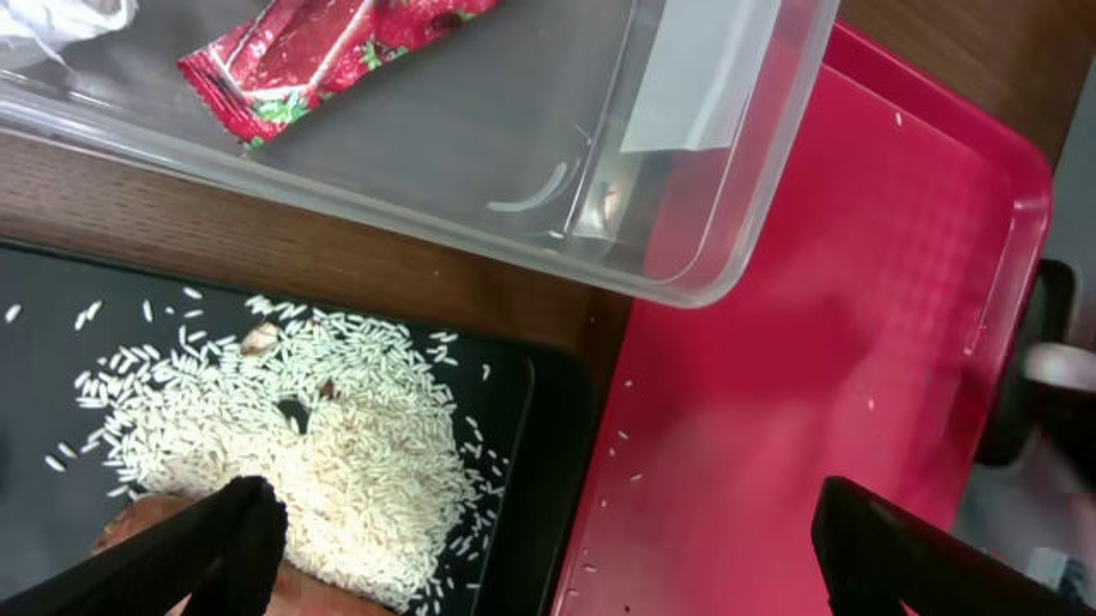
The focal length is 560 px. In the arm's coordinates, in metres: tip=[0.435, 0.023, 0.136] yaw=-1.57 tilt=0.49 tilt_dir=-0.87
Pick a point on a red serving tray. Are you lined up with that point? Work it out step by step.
Red serving tray: pixel (809, 382)
Where the gripper would land: (413, 343)
Gap right in the picture ≈ 0.225 m
Gap up in the picture ≈ -0.040 m
Picture right, in the arm's axes = (cos(yaw), sin(yaw)) = (cos(-1.57), sin(-1.57)) = (0.001, -1.000)
Picture up, in the arm's axes = (-sin(yaw), cos(yaw)) = (1.000, 0.001)
Move = gap right × picture right + gap up × picture up = 0.225 × (0.001, -1.000) + (-0.040) × (1.000, 0.001) = (-0.040, -0.225) m
Goal = tip + move = (0.435, 0.023) + (-0.040, -0.225) = (0.395, -0.202) m
Distance to move = √((-0.040)² + (-0.225)²) = 0.229 m
Lined up (within 0.02 m)? 0.229 ≥ 0.02, so no
